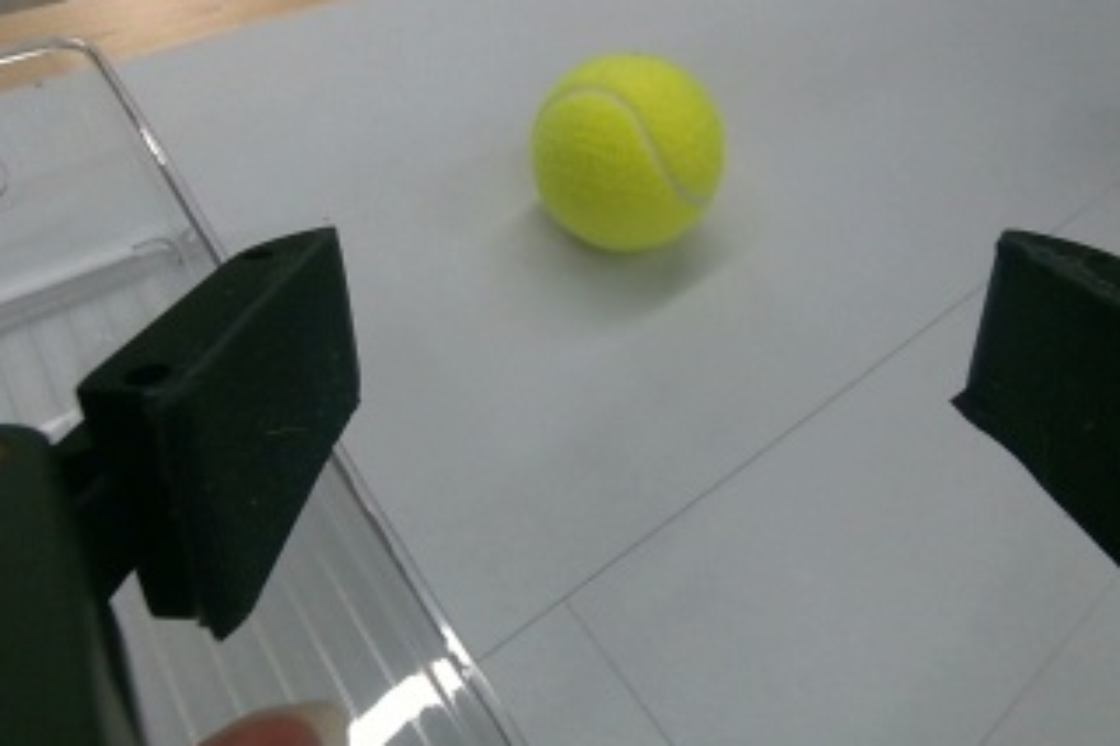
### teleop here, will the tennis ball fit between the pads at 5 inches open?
yes

